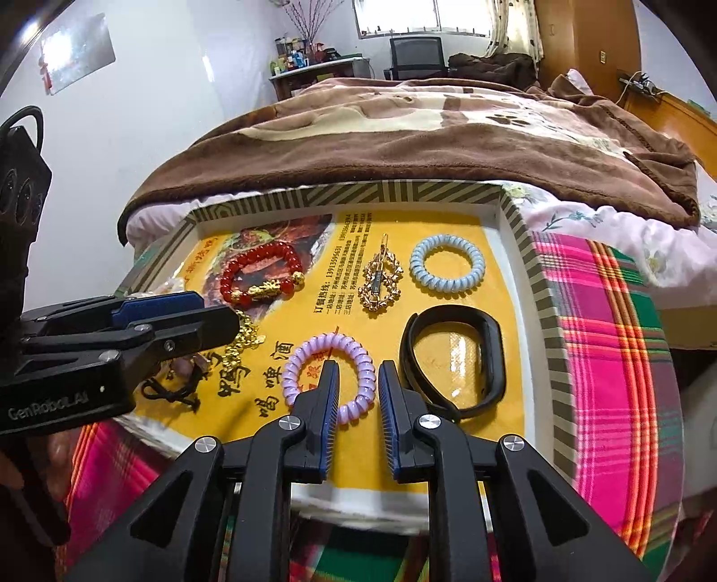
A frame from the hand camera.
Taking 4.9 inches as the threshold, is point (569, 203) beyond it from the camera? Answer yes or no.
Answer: yes
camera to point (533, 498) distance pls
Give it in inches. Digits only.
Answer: 1.7
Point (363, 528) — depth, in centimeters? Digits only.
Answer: 7.3
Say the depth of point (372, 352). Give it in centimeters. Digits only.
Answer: 15.6
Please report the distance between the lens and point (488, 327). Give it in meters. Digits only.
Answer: 0.133
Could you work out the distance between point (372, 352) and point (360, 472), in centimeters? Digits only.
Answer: 6.8
